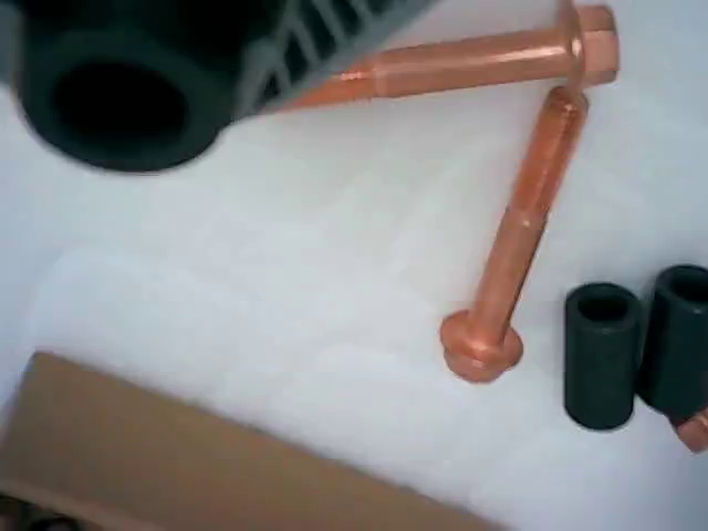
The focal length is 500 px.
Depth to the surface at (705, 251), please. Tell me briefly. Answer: The estimated depth of the surface at (705, 251) from the camera is 14.0cm.
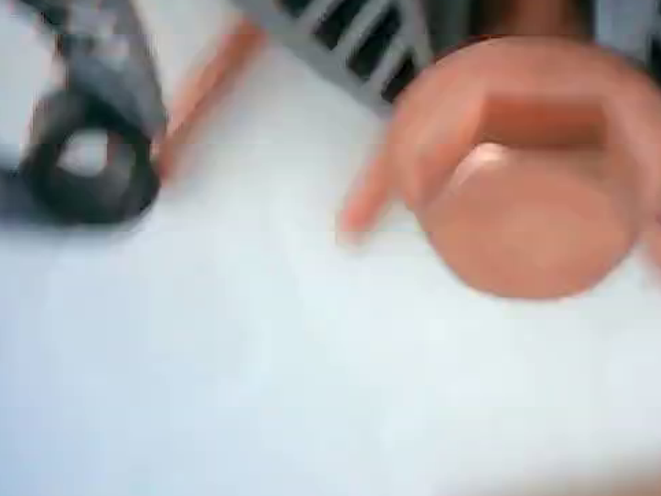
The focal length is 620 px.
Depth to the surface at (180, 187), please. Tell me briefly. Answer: The estimated depth of the surface at (180, 187) from the camera is 35.3cm.
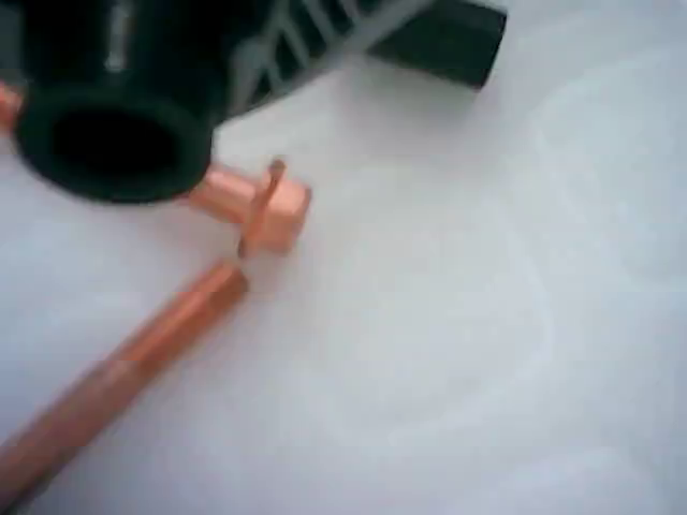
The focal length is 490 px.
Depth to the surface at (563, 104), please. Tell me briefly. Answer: The estimated depth of the surface at (563, 104) from the camera is 21.7cm.
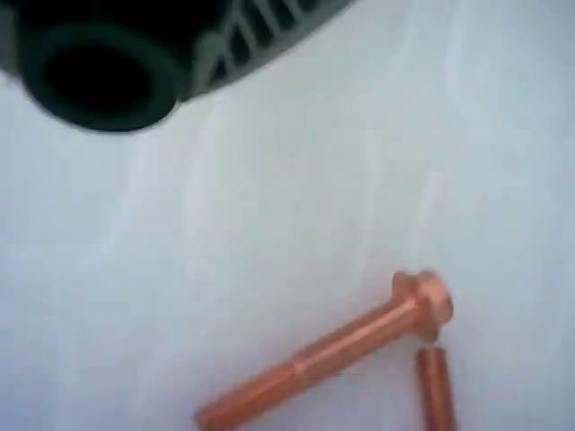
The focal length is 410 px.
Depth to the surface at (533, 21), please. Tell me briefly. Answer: The estimated depth of the surface at (533, 21) from the camera is 22.1cm.
